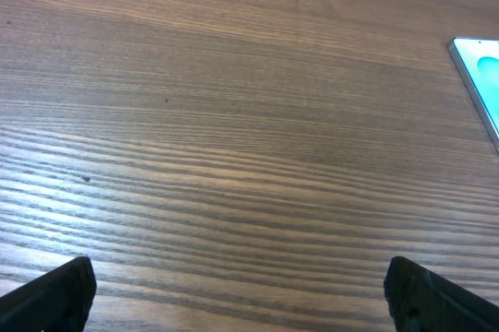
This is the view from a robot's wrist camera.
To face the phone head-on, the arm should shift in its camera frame up.
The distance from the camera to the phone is 0.299 m.
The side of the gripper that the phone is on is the right.
